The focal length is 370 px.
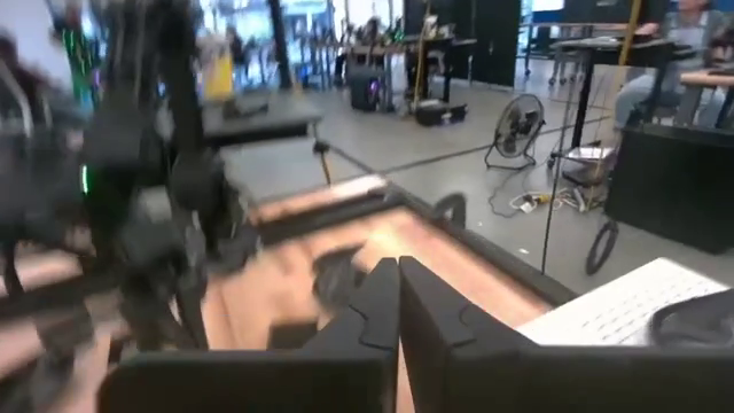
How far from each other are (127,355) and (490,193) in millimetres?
2726

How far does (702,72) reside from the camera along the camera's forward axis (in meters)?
2.188

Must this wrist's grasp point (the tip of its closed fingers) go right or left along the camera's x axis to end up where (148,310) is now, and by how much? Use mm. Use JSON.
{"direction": "left", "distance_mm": 195}

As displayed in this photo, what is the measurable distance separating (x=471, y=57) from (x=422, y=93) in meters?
0.906

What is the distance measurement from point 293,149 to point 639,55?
10.010 ft

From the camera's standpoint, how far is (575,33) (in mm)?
2904

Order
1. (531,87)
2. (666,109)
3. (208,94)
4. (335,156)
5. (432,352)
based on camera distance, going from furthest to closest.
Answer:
1. (531,87)
2. (335,156)
3. (666,109)
4. (208,94)
5. (432,352)

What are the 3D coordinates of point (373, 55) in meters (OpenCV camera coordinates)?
(0.139, -2.209, 5.341)

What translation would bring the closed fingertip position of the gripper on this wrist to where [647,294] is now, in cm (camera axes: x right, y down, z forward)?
(23.3, 5.4, 20.7)

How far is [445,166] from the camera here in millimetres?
3363

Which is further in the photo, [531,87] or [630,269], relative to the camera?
[531,87]

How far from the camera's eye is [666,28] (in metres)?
2.668

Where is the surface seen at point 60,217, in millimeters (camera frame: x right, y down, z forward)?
(-246, 6, 299)

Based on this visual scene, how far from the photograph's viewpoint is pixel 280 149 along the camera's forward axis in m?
4.023

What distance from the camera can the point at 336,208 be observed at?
2.517 ft

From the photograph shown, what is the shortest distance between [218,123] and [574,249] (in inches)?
78.22

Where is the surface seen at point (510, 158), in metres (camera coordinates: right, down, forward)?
(1.356, -0.465, 3.420)

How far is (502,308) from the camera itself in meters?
0.507

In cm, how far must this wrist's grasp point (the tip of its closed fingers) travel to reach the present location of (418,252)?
53.6

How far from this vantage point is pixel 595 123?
3.580 m

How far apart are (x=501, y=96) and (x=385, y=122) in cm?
196.0

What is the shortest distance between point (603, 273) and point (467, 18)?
422.2 centimetres

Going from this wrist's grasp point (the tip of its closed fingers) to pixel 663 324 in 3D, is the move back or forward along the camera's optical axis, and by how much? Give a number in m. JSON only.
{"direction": "forward", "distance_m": 0.159}

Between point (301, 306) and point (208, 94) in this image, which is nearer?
point (301, 306)

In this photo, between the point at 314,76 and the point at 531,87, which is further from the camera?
the point at 314,76

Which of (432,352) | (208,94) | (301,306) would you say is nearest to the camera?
(432,352)

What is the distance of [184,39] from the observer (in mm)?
479
